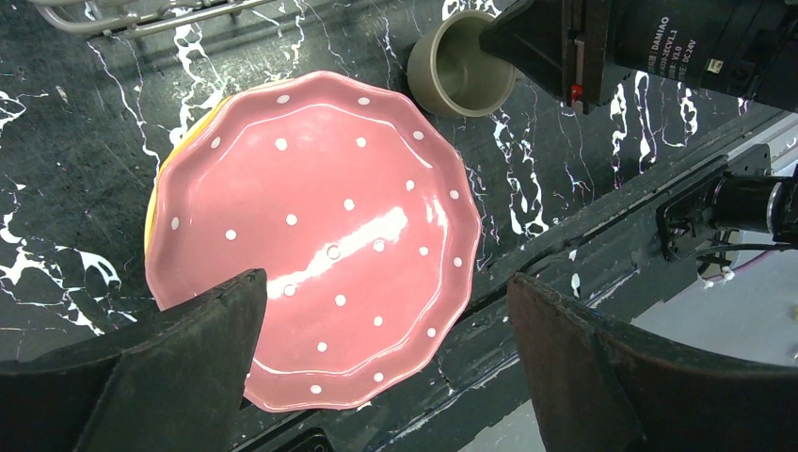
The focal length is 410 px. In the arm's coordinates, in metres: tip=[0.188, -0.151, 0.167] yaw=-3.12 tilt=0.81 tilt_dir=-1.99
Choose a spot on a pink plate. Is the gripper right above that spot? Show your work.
Pink plate: pixel (314, 192)
Going straight down, the gripper lands at: (315, 233)
Error right in the picture ≈ 0.001 m
Error up in the picture ≈ 0.025 m
Picture right, in the arm's axes = (cos(yaw), sin(yaw)) = (cos(-3.12), sin(-3.12)) = (-1.000, -0.022)
Picture up, in the arm's axes = (-sin(yaw), cos(yaw)) = (0.022, -1.000)
Move = error right * picture right + error up * picture up = 0.001 * (-1.000, -0.022) + 0.025 * (0.022, -1.000) = (0.000, -0.025) m
Goal = tip + move = (0.188, -0.151) + (0.000, -0.025) = (0.188, -0.176) m
Length of the move = sqrt(0.000^2 + (-0.025)^2) = 0.025 m
Lined up (within 0.02 m)? 0.025 >= 0.02, so no
